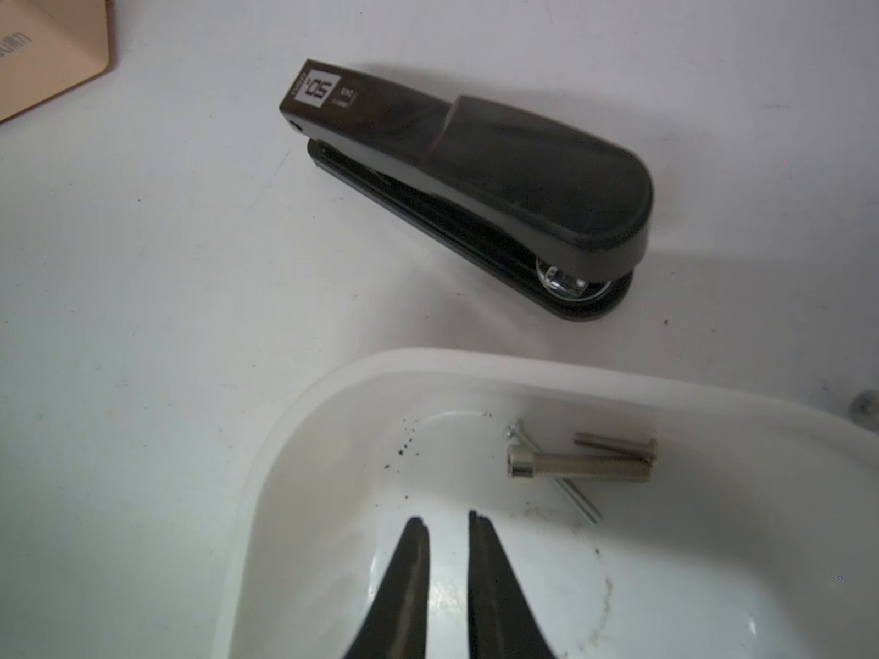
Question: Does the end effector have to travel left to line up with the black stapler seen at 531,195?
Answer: No.

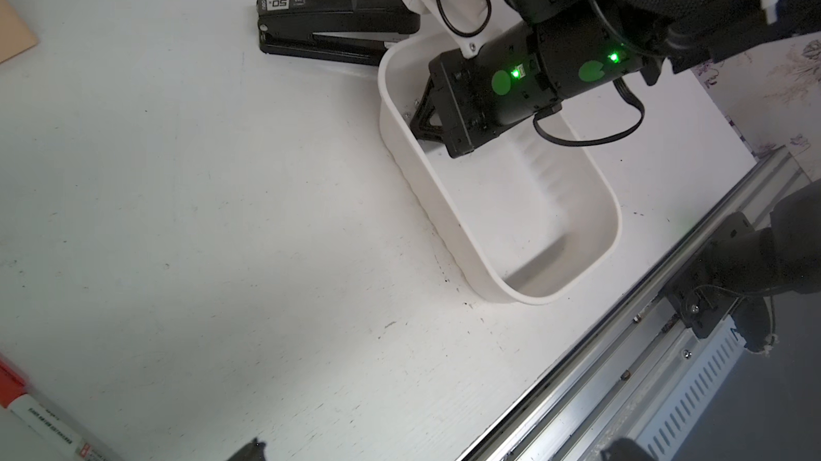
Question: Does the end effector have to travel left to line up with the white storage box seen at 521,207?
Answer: No.

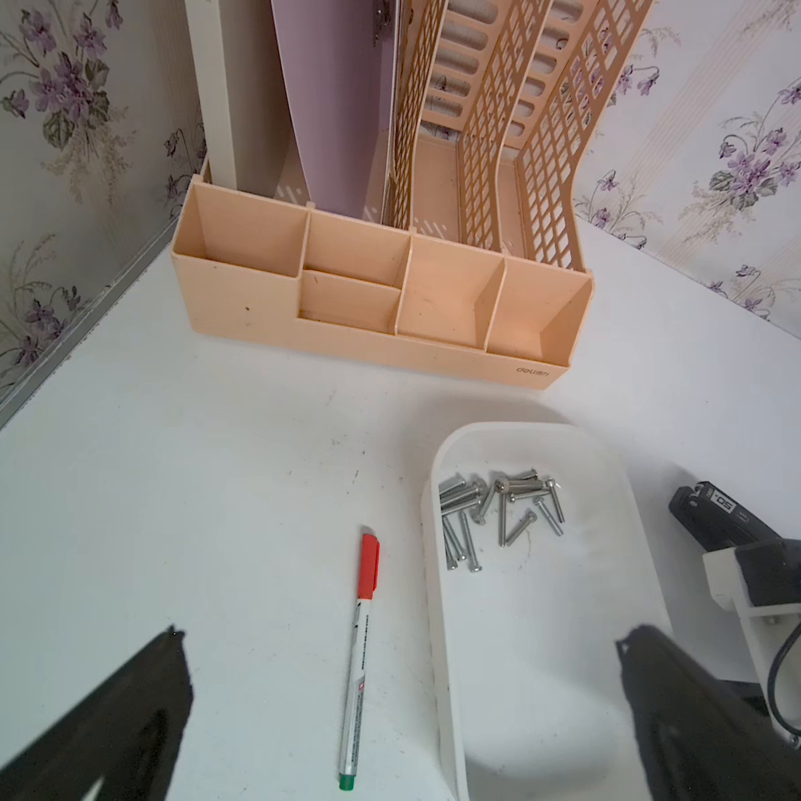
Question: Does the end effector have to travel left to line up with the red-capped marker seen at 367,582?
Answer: Yes.

